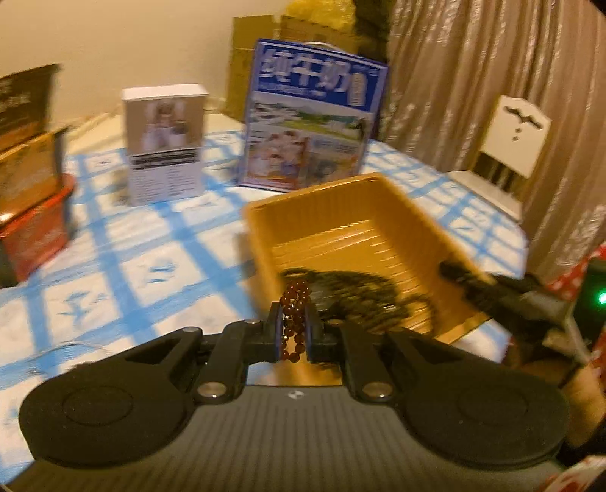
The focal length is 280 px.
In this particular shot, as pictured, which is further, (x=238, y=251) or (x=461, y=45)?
(x=461, y=45)

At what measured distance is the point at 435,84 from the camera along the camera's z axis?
4.674 feet

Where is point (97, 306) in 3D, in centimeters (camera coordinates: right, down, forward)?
(-22.1, 7.4, 25.3)

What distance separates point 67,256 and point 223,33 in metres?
1.180

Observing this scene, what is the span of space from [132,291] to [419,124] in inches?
73.82

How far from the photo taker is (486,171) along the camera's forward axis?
51.98 inches

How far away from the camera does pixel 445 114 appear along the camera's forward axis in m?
1.407

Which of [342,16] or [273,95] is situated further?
[342,16]

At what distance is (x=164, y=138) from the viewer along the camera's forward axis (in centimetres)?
37.9

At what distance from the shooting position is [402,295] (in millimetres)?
319

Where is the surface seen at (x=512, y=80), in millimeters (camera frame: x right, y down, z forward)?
(1223, -900, 1037)

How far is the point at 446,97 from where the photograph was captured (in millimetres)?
1369

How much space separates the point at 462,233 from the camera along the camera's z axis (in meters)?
0.541

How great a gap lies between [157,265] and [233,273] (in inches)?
3.87

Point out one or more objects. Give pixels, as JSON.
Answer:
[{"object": "red bead string", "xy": [294, 314]}]

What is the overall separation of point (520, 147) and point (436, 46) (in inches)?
31.74

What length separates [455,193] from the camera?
74.6cm

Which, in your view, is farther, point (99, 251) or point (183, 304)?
point (99, 251)
